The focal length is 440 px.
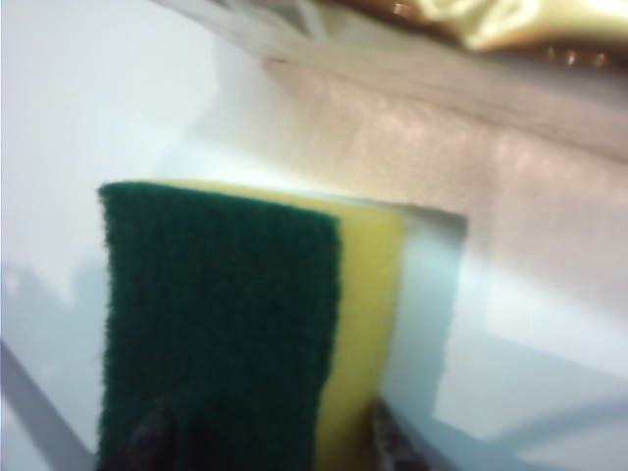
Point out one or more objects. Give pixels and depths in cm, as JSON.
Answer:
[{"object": "sponge", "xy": [227, 314], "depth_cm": 9.1}]

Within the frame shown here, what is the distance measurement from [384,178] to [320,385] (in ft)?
0.143

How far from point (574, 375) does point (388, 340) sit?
0.114ft

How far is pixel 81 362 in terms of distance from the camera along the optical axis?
6.71 inches

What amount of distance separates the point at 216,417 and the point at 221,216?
4.2 centimetres

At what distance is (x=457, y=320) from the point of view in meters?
0.088

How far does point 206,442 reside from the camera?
0.095m

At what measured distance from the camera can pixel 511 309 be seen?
0.269 feet

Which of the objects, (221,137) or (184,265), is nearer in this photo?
(184,265)

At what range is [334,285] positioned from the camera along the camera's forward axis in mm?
79

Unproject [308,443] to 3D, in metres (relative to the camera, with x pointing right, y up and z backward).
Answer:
(-0.002, -0.039, -0.084)

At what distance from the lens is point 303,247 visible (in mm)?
82

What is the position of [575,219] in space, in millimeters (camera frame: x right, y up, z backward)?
(43, 2, -75)

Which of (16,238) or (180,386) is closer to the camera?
(180,386)

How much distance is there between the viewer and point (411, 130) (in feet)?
0.296

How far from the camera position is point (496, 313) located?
8.4 centimetres

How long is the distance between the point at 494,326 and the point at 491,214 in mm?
21

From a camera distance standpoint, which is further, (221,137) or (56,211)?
(56,211)
